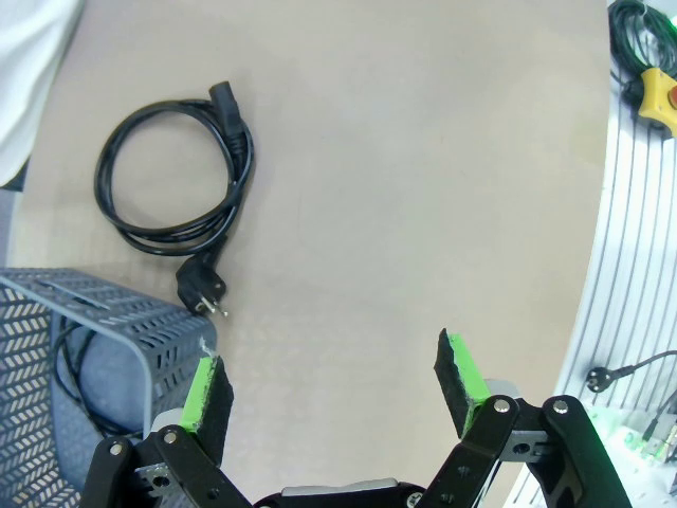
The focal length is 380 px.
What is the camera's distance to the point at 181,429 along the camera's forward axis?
0.09m

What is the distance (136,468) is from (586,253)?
0.35 meters

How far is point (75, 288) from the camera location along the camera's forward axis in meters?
0.26

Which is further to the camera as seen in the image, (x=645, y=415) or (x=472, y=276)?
(x=645, y=415)

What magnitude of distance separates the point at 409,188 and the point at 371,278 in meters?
0.08

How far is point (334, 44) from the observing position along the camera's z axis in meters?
0.30

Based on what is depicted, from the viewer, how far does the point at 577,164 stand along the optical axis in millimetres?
289

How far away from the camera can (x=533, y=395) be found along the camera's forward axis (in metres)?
0.30

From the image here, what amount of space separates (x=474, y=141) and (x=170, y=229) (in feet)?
0.87

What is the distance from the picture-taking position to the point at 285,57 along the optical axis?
1.003 ft

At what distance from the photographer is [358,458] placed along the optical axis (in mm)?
315

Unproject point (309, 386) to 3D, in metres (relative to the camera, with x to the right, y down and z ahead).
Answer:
(-0.026, 0.109, 0.316)

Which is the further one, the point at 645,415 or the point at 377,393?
the point at 645,415

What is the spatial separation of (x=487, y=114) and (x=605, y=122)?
0.13m

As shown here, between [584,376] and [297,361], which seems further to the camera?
[584,376]

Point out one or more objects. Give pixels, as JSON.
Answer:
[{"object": "coiled cable", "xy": [174, 189]}]

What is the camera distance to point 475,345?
0.30 meters

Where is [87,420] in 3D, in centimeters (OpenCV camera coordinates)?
(-28.1, 17.9, 33.5)
